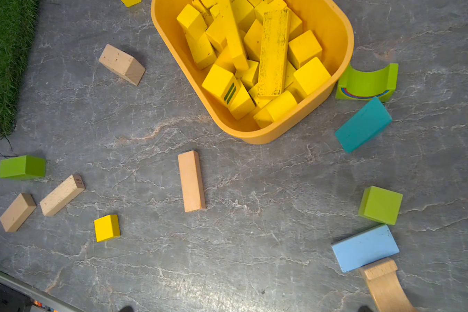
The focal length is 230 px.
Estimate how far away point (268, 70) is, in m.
0.28
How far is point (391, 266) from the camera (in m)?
0.23
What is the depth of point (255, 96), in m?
0.30
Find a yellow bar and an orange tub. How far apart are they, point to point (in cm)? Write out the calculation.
Yellow bar: pixel (276, 18), depth: about 27.8 cm
Orange tub: pixel (322, 17), depth: about 25.6 cm
Gap across the image: about 4.9 cm
Depth gap = 27.8 - 25.6 = 2.2 cm
Straight-line distance = sqrt(gap across the image^2 + depth gap^2) = sqrt(4.9^2 + 2.2^2) = 5.4 cm
